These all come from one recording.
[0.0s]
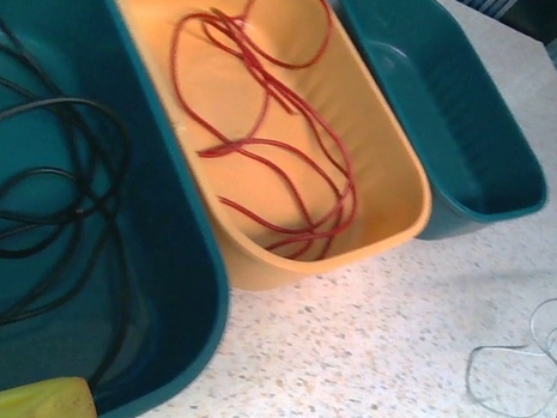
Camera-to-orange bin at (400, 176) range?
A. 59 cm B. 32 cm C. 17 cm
B
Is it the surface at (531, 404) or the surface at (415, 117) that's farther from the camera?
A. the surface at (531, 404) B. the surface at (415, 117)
B
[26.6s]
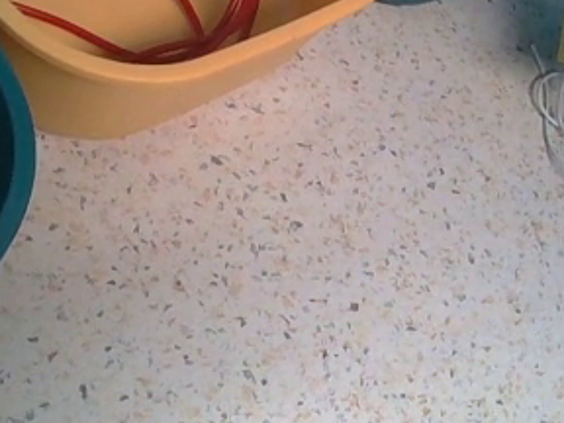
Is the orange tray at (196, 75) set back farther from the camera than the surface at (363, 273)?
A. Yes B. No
B
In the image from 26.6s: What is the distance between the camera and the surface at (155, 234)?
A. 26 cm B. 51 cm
A
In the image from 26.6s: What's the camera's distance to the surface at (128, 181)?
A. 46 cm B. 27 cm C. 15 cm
B
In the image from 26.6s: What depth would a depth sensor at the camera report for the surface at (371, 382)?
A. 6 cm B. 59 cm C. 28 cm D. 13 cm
C
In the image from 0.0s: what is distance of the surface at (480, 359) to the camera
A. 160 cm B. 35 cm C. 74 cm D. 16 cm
B
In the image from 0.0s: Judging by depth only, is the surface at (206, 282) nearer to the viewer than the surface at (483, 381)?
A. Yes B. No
A
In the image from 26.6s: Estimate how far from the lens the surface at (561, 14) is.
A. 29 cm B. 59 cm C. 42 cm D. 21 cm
C
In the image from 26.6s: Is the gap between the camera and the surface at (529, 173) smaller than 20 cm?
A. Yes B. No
B
